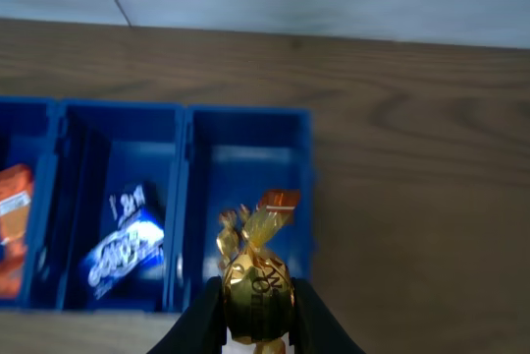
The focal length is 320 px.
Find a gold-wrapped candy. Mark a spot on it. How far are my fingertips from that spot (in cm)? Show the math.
Where the fingertips would meet: at (265, 279), depth: about 9.9 cm
Gold-wrapped candy: at (258, 291), depth: about 8.2 cm
Forward = object depth - fingertip depth = 8.2 - 9.9 = -1.7 cm
Right of the fingertips: about -0.2 cm
Down from the fingertips: about -0.2 cm
Total distance = sqrt(forward^2 + right^2 + down^2) = sqrt((-1.7)^2 + (-0.2)^2 + (-0.2)^2) = 1.7 cm
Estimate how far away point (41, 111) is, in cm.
26.7
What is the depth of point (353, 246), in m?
0.32
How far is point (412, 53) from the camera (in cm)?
36.3
